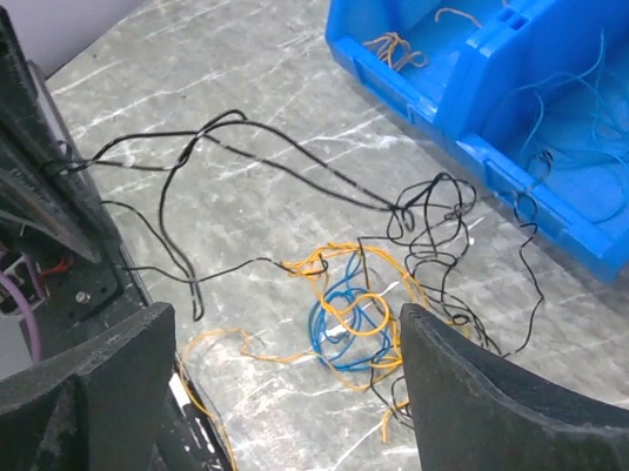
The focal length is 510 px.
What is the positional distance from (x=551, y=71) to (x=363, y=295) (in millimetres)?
225

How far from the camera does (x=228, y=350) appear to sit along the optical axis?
433mm

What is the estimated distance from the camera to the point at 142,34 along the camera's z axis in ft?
2.063

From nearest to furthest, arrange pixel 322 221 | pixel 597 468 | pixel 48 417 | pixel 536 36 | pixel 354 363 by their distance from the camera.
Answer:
pixel 597 468 < pixel 48 417 < pixel 536 36 < pixel 354 363 < pixel 322 221

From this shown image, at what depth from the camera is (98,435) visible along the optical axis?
93 millimetres

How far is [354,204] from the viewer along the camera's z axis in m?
0.450

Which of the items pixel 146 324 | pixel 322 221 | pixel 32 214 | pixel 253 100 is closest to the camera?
pixel 146 324

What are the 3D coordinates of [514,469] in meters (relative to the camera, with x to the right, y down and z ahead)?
(0.027, 0.032, 0.068)

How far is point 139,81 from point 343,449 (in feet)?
1.529

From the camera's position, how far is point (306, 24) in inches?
21.67

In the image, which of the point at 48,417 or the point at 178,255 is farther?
the point at 178,255

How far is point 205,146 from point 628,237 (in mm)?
387

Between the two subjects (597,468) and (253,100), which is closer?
(597,468)

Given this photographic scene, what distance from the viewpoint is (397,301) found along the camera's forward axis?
0.405m

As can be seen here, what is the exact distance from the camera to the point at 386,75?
42.3cm

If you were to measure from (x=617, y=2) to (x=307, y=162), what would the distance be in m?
0.273

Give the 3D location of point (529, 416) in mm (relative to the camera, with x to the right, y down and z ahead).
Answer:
(29, 24, 68)

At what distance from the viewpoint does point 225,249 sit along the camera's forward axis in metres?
0.473

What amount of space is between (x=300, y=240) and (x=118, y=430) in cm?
35.3

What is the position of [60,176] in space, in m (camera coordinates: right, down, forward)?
(-0.091, -0.021, 0.181)

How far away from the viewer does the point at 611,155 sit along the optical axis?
0.388 m

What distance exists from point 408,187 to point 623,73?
0.634 feet

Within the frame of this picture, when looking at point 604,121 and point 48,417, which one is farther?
point 604,121
